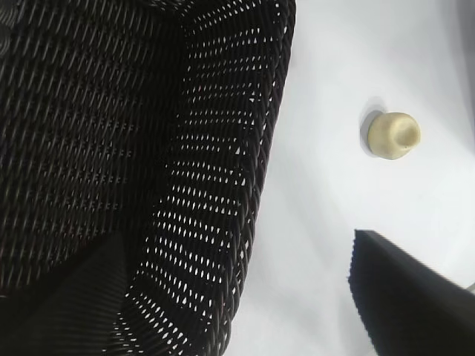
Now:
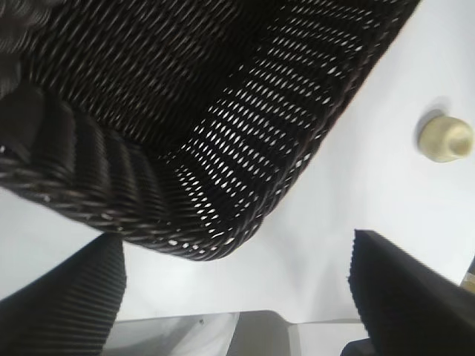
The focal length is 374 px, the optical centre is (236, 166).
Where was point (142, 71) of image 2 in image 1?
[66, 225]
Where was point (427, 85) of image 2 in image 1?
[351, 96]
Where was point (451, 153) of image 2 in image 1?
[402, 147]
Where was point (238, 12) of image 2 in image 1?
[136, 129]
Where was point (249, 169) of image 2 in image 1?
[201, 276]
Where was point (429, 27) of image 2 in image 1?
[327, 47]
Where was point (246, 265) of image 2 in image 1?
[257, 341]
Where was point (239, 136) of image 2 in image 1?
[182, 244]
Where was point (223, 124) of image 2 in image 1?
[164, 237]
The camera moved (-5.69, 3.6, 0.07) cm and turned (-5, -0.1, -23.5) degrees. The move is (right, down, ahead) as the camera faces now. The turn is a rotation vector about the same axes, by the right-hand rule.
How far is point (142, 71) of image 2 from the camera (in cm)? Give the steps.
Same point in image 1: (66, 225)
Lens distortion: small
Without the rotation = (66, 225) rotated by (5, 0.1, 23.5) degrees = (64, 121)
Parallax in x = 64 - 142 = -78 px
Pixels from centre = 64 - 236 = -172 px
Depth = (focal length * move right - pixels from centre * move ahead) / parallax = (374 * (-5.69) - (-172) * 0.07) / (-78) = (-2128.06 - (-12.04)) / (-78) = -2116.02 / (-78) = 27.1 cm
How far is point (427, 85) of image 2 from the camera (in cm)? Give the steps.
Same point in image 1: (351, 96)
Lens distortion: small
Without the rotation = (351, 96) rotated by (5, 0.1, 23.5) degrees = (379, 116)
Parallax in x = 379 - 427 = -48 px
Pixels from centre = 379 - 236 = 143 px
Depth = (focal length * move right - pixels from centre * move ahead) / parallax = (374 * (-5.69) - 143 * 0.07) / (-48) = (-2128.06 - 10.01) / (-48) = -2138.07 / (-48) = 44.5 cm
